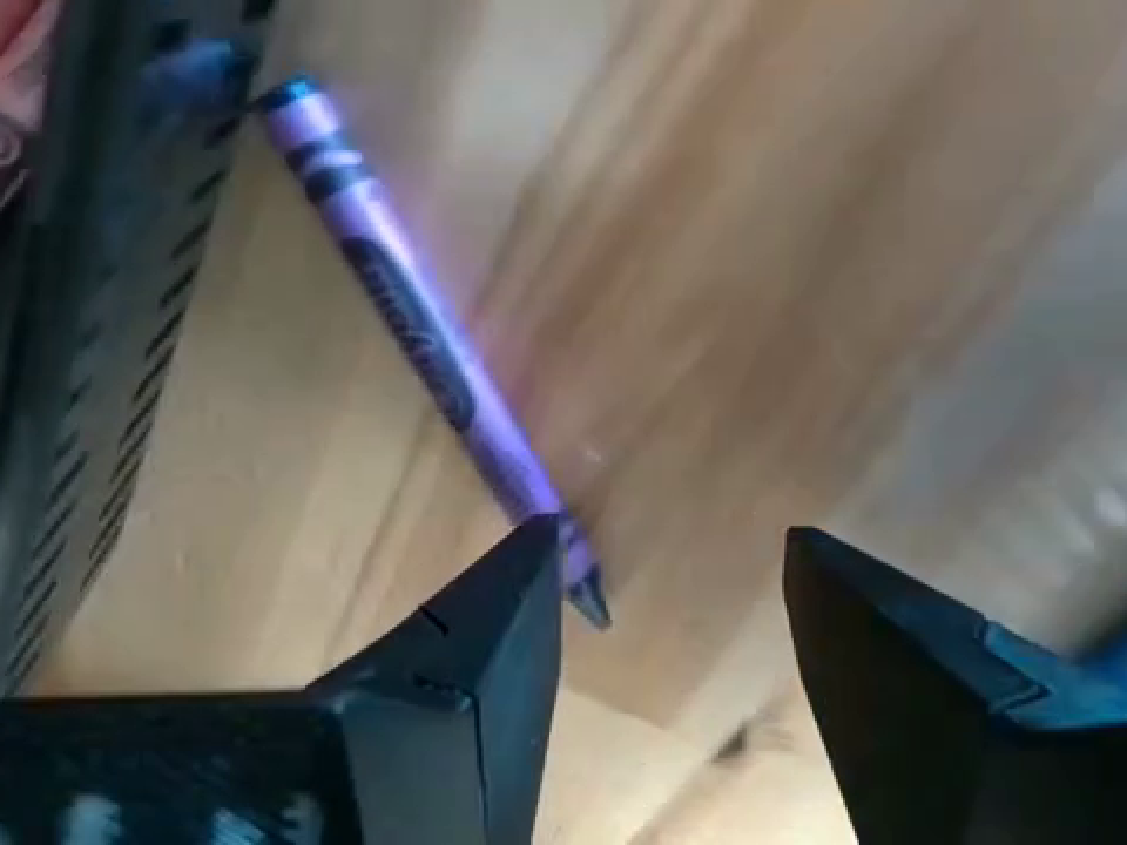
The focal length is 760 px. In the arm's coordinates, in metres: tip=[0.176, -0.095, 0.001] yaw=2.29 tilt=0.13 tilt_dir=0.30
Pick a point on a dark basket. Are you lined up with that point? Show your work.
Dark basket: at (78, 353)
Where the gripper would land: (690, 495)
Offset right in the image ≈ -0.054 m
Offset up in the image ≈ 0.043 m
Image right, in the arm's axes = (cos(yaw), sin(yaw)) = (cos(2.29), sin(2.29)) = (-0.659, 0.752)
Image up, in the arm's axes = (-sin(yaw), cos(yaw)) = (-0.752, -0.659)
Move = offset right * image right + offset up * image up = -0.054 * (-0.659, 0.752) + 0.043 * (-0.752, -0.659) = (0.003, -0.069) m
New position = tip + move = (0.176, -0.095) + (0.003, -0.069) = (0.179, -0.164) m
Distance to move = sqrt(0.003^2 + (-0.069)^2) = 0.069 m
Lined up (within 0.02 m)? 0.069 >= 0.02, so no
